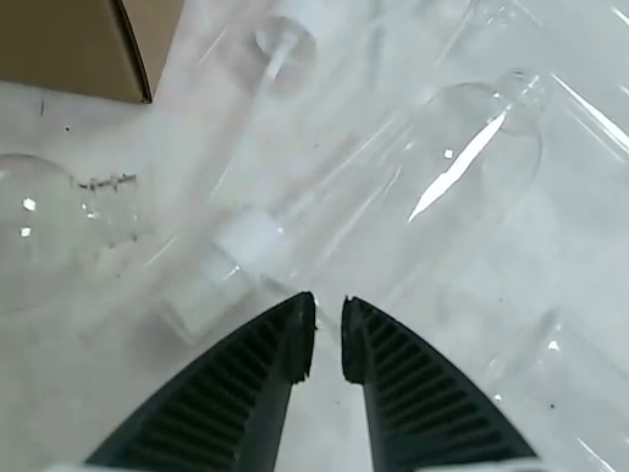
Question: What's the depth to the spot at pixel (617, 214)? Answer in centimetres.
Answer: 19.9 centimetres

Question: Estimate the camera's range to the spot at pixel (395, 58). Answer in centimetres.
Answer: 21.8 centimetres

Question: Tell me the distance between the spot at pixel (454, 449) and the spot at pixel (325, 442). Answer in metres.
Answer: 0.087 metres

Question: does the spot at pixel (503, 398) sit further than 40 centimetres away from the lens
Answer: no

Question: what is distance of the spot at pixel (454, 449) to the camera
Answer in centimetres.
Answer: 8.5 centimetres

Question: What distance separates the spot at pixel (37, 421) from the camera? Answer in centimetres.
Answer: 16.2 centimetres

